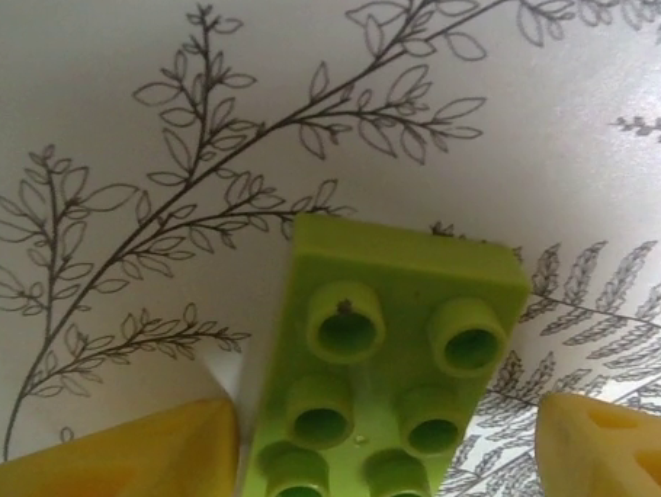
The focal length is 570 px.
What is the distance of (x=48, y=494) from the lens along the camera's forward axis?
7.0 centimetres

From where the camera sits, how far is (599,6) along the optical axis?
0.06 metres

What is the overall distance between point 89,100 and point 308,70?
0.03 meters

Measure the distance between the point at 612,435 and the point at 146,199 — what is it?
68 millimetres

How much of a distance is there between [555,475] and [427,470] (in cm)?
1.9

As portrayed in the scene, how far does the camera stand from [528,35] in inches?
2.52

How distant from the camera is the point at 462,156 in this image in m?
0.07

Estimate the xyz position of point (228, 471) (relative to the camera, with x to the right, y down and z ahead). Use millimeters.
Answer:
(-15, 33, 88)

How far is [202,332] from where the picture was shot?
86 mm

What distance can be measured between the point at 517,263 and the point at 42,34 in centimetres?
6.7

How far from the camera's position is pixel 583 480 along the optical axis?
0.228ft

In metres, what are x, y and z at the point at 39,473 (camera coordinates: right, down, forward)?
(-0.035, 0.027, 0.072)

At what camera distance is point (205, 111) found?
68 mm

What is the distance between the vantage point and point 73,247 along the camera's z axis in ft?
0.26
